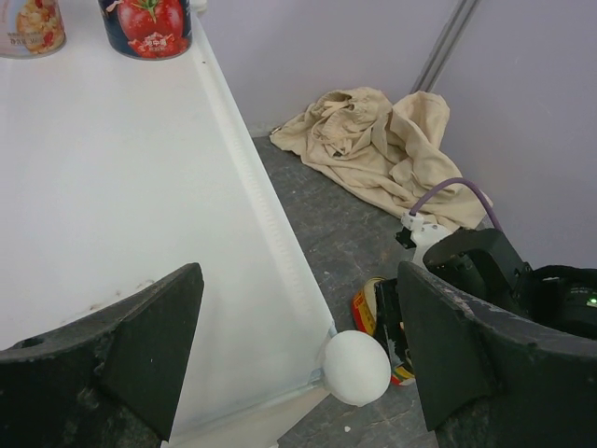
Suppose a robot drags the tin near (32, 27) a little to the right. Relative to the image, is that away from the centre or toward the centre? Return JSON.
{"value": "toward the centre"}
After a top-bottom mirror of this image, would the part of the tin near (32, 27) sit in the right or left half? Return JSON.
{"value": "left"}
